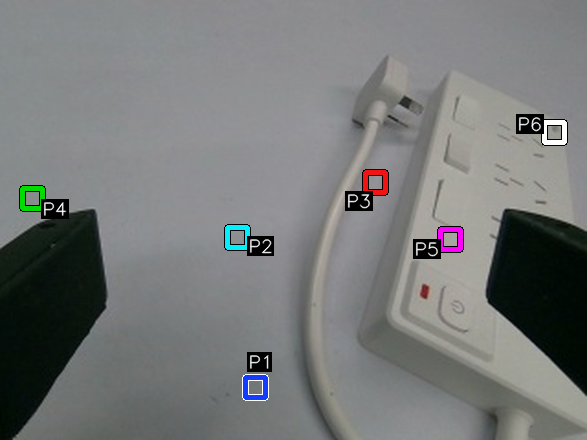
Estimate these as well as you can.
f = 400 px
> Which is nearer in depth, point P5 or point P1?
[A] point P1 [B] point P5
A
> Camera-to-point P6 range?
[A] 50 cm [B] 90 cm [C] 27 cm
C
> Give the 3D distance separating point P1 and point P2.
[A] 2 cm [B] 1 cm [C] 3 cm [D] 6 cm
D
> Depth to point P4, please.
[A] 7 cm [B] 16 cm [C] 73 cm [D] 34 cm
B
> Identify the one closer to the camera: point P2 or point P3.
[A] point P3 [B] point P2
B
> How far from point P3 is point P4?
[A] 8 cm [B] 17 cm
B
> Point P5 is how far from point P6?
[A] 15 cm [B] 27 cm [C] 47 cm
A
